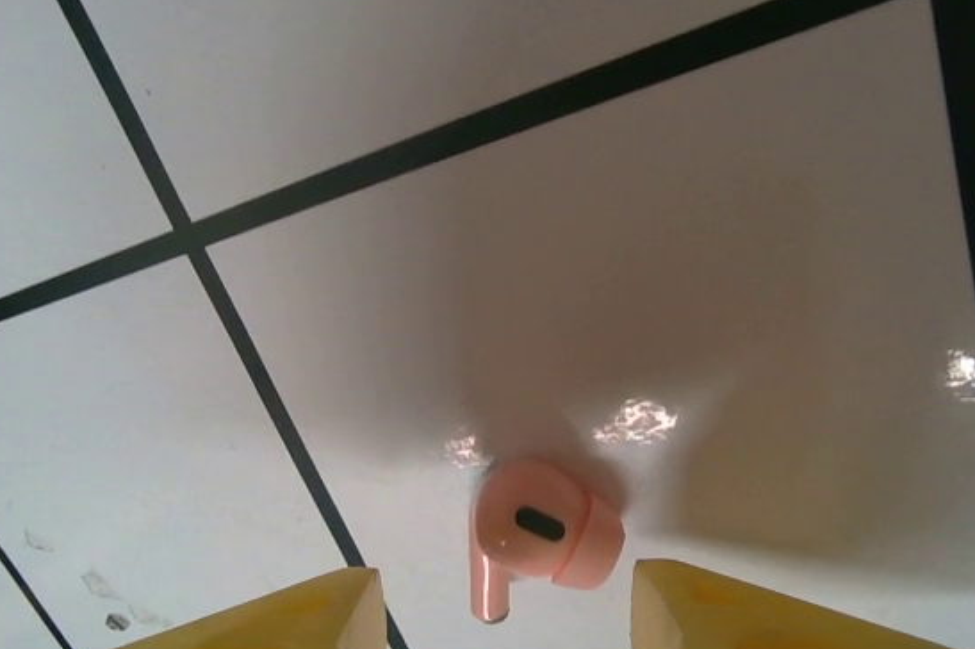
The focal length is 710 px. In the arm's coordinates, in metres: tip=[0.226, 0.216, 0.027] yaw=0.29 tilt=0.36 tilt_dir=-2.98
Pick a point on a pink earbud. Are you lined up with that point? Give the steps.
Pink earbud: at (539, 525)
Where the gripper would land: (516, 576)
Gap right in the image ≈ 0.002 m
Gap up in the image ≈ 0.008 m
Image right, in the arm's axes = (cos(yaw), sin(yaw)) = (cos(0.29), sin(0.29)) = (0.958, 0.286)
Image up, in the arm's axes = (-sin(yaw), cos(yaw)) = (-0.286, 0.958)
Move = gap right × image right + gap up × image up = 0.002 × (0.958, 0.286) + 0.008 × (-0.286, 0.958) = (0.000, 0.008) m
Goal = tip + move = (0.226, 0.216) + (0.000, 0.008) = (0.226, 0.224) m
Length of the move = √(0.000² + 0.008²) = 0.008 m
Lined up (within 0.02 m)? 0.008 < 0.02, so yes
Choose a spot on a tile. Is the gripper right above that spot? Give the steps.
Tile: at (286, 40)
Where the gripper would land: (516, 576)
Gap right in the image ≈ -0.034 m
Gap up in the image ≈ 0.069 m
Image right, in the arm's axes = (cos(yaw), sin(yaw)) = (cos(0.29), sin(0.29)) = (0.958, 0.286)
Image up, in the arm's axes = (-sin(yaw), cos(yaw)) = (-0.286, 0.958)
Move = gap right × image right + gap up × image up = -0.034 × (0.958, 0.286) + 0.069 × (-0.286, 0.958) = (-0.052, 0.056) m
Goal = tip + move = (0.226, 0.216) + (-0.052, 0.056) = (0.174, 0.272) m
Length of the move = √((-0.052)² + 0.056²) = 0.076 m
Lined up (within 0.02 m)? 0.076 ≥ 0.02, so no
